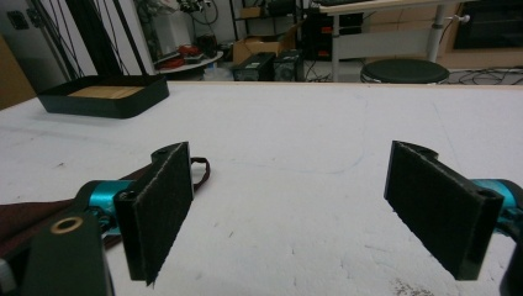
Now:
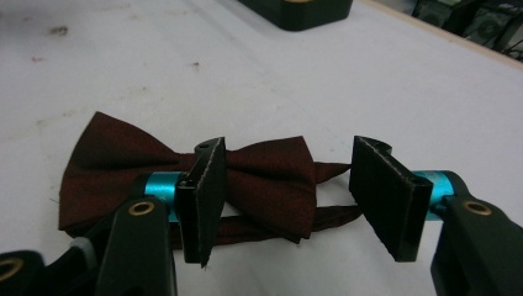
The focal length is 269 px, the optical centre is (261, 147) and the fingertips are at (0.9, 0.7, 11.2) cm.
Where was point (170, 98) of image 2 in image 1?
[48, 191]
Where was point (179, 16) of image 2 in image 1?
[27, 143]
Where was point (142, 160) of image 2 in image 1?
[44, 216]
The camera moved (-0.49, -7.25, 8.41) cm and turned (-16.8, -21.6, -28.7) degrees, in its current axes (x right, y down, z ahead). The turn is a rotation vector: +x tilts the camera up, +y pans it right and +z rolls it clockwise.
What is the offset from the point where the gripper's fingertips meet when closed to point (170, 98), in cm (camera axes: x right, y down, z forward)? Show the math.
Match in image 1: (48, 191)
Lens distortion: small
Without the rotation = (48, 191) rotated by (16.8, 21.6, 28.7) degrees = (194, 43)
Disparity in y = 43 - 98 = -55 px
Pixels from centre = 43 - 147 = -104 px
Depth = (focal length * move down - pixels from centre * move ahead) / disparity = (269 * (-7.25) - (-104) * 8.41) / (-55) = (-1950.25 - (-874.64)) / (-55) = -1075.61 / (-55) = 19.6 cm
Right of the camera = (x - centre x) * depth / focal length = (170 - 261) * 19.6 / 269 = -6.6 cm
Down from the camera = (y - centre y) * depth / focal length = (98 - 147) * 19.6 / 269 = -3.6 cm
Offset = (right, down, depth) - fingertips = (-6.6, -3.6, 19.6) - (0.9, 0.7, 11.2) = (-7.5, -4.3, 8.4) cm
Is that point where the fingertips would close? no
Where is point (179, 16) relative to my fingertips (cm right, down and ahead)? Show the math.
Match in image 1: (27, 143)
Lens distortion: small
Without the rotation = (27, 143) rotated by (16.8, 21.6, 28.7) degrees = (194, -6)
Disparity in y = -6 - 16 = -22 px
Pixels from centre = -6 - 147 = -153 px
Depth = (focal length * move down - pixels from centre * move ahead) / disparity = (269 * (-7.25) - (-153) * 8.41) / (-22) = (-1950.25 - (-1286.73)) / (-22) = -663.52 / (-22) = 30.2 cm
Right of the camera = (x - centre x) * depth / focal length = (179 - 261) * 30.2 / 269 = -9.2 cm
Down from the camera = (y - centre y) * depth / focal length = (16 - 147) * 30.2 / 269 = -14.7 cm
Offset = (right, down, depth) - fingertips = (-9.2, -14.7, 30.2) - (0.9, 0.7, 11.2) = (-10.1, -15.4, 19.0) cm
Is that point where the fingertips would close? no
